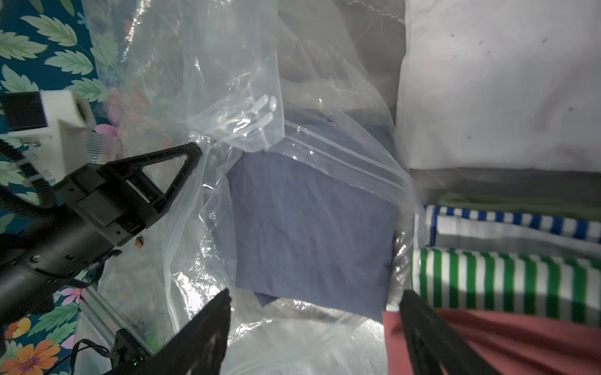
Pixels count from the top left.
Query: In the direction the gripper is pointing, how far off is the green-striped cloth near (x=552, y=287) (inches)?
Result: 0.7 in.
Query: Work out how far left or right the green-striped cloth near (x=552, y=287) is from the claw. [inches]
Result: 5.2 in right.
